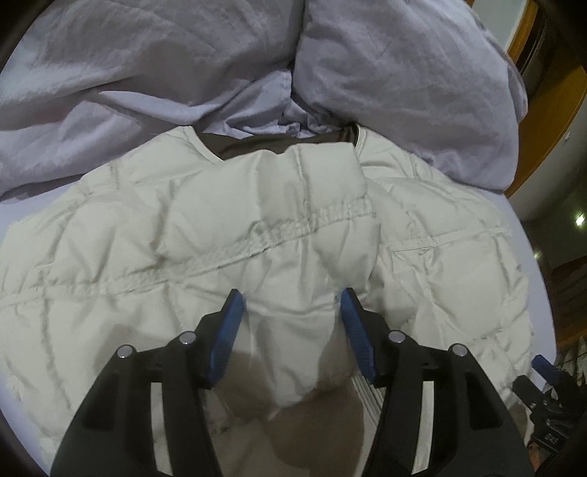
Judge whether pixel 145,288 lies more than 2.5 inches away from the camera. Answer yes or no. yes
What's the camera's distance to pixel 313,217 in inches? approximately 4.9 inches
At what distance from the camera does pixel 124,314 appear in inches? approximately 4.0 inches
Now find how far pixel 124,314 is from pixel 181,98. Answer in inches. approximately 8.6 inches
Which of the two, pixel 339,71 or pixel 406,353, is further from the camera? pixel 339,71
